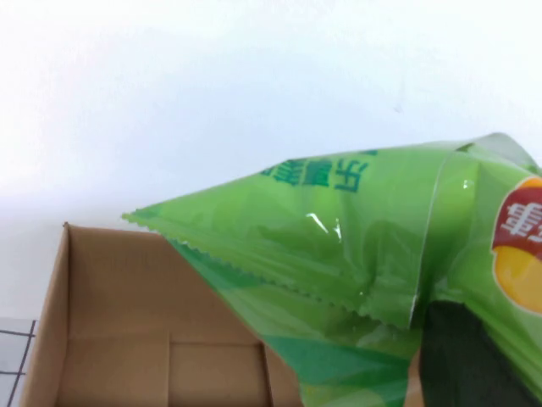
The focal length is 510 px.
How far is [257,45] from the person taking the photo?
38.9 centimetres

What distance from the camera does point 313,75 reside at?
409mm

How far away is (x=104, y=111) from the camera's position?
408mm

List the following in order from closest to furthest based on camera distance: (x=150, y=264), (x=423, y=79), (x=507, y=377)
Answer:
(x=507, y=377)
(x=423, y=79)
(x=150, y=264)

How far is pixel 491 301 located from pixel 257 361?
481mm

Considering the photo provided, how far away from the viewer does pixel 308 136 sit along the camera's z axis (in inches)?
17.44

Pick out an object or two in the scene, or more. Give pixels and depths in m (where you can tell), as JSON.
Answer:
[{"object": "open box", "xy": [128, 339], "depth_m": 0.523}, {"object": "bag", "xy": [356, 253]}]

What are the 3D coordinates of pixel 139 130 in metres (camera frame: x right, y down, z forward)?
(-0.106, -0.066, 0.422)

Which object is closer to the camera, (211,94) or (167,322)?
(211,94)

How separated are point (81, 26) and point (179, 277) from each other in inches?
9.24

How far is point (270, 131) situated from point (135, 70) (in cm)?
11.8

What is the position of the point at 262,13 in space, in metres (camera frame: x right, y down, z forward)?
(-0.004, -0.144, 0.375)

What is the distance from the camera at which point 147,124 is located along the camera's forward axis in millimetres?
419

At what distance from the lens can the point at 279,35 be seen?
0.39 m

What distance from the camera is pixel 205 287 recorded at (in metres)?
0.50

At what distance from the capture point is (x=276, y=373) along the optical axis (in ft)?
1.76

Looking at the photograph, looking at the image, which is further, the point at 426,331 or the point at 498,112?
the point at 498,112

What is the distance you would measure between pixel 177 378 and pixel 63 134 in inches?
10.20
